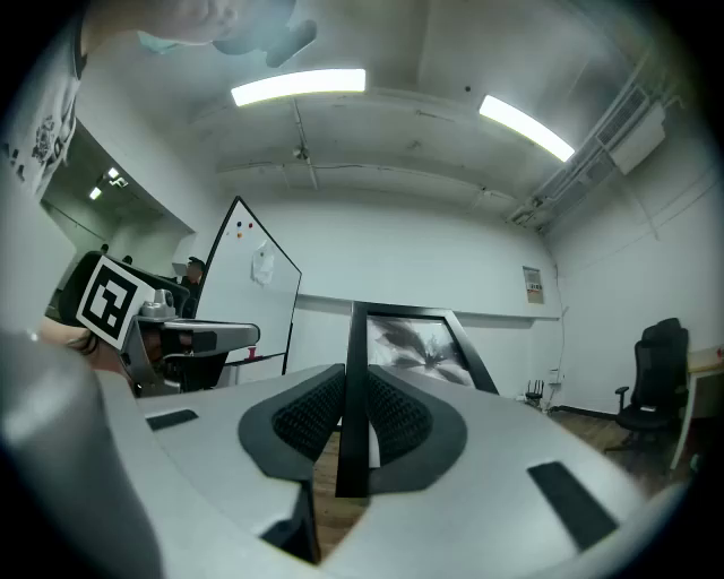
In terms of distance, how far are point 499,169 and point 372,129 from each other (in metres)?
1.66

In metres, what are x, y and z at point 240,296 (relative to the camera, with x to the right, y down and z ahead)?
(-0.683, 0.056, 0.830)

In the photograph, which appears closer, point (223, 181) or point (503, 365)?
point (503, 365)

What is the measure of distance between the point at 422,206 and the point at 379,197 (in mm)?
588

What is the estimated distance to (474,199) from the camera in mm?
1921

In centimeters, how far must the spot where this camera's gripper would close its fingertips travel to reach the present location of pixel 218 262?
87.3

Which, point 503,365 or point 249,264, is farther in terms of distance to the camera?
point 503,365

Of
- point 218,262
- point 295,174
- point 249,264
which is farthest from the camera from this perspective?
point 295,174

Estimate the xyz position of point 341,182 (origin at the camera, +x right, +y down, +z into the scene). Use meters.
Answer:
(-0.305, -1.405, 2.092)

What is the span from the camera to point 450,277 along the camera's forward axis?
1821 millimetres

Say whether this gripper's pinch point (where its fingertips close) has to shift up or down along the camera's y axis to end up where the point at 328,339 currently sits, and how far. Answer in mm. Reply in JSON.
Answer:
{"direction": "down", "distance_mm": 516}

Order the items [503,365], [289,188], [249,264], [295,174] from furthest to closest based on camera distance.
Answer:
[289,188]
[295,174]
[503,365]
[249,264]

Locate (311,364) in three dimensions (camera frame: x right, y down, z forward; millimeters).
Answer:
(-552, 830, 1686)

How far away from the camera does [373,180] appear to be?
6.566 feet

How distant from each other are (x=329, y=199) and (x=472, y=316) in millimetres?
2331

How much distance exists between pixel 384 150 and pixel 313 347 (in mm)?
2420

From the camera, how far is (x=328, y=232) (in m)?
1.97

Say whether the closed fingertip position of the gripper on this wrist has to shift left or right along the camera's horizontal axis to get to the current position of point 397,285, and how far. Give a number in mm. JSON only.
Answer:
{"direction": "right", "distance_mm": 367}

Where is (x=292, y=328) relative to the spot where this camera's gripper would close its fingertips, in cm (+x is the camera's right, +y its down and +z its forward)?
(-78.0, 41.0, 167.8)

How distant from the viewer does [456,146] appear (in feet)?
4.95

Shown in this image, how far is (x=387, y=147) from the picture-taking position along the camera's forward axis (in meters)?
1.69

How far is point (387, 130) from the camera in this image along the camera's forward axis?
4.911 feet

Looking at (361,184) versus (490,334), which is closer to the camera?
(490,334)

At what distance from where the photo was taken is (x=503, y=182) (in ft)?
5.69

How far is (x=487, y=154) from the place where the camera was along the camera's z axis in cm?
147.7

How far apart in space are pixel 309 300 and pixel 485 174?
108.36 inches

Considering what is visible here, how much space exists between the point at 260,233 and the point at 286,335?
1007 millimetres
